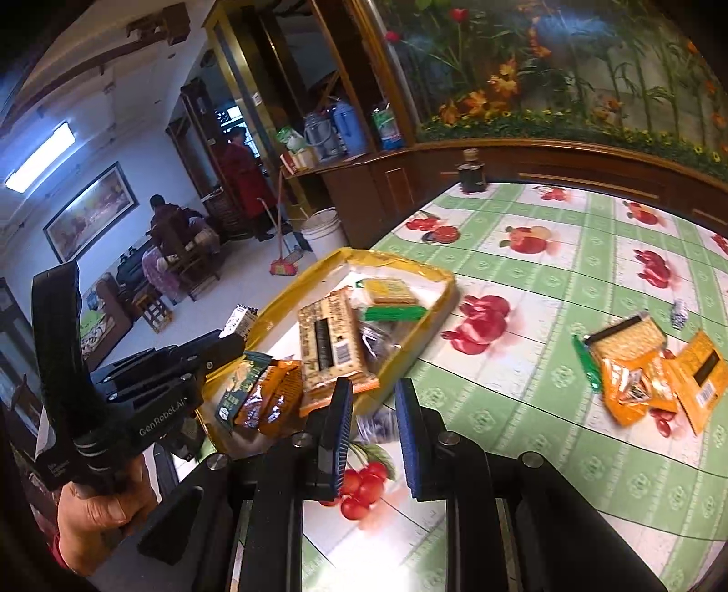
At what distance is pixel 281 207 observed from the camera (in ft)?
7.214

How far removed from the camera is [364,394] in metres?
0.219

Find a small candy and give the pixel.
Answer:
(679, 313)

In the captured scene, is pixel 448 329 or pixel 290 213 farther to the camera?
pixel 290 213

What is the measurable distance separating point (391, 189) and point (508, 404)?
4.728 feet

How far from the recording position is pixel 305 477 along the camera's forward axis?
69 millimetres

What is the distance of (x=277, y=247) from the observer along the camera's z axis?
2.868 metres

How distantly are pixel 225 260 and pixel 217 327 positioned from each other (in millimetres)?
1630

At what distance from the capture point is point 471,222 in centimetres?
44.3

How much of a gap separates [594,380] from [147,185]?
5.490 metres

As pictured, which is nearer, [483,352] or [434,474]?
[434,474]

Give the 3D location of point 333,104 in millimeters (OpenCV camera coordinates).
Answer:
(-235, -1300, 1378)

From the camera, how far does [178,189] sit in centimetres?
361.1

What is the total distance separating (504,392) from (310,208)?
7.002 ft

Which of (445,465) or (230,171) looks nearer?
(445,465)

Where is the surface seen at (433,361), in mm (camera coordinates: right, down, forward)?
(60, 46, 264)

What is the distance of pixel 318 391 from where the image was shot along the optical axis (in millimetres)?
219

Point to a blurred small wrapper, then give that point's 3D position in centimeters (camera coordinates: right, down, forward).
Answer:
[376, 424], at (0.4, 9.5, 22.8)

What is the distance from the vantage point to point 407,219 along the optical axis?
495 mm
